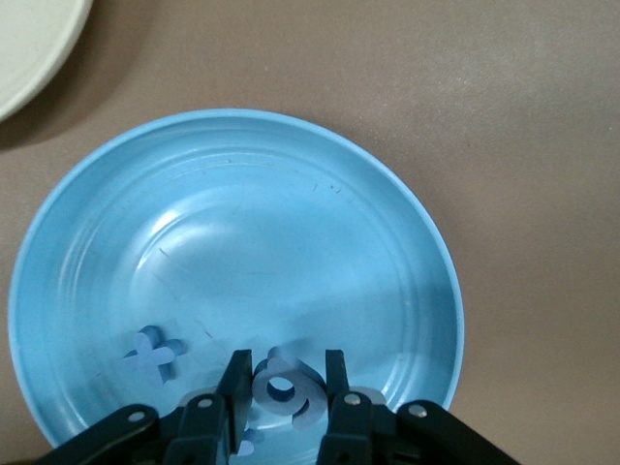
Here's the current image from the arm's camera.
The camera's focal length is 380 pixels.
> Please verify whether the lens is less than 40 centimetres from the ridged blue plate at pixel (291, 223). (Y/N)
Y.
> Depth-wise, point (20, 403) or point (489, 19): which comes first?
Point (489, 19).
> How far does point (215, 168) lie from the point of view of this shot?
16.9 centimetres.
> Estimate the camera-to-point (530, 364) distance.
19.4 centimetres.
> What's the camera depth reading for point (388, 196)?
16.1 centimetres.
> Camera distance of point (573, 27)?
16.8 centimetres.
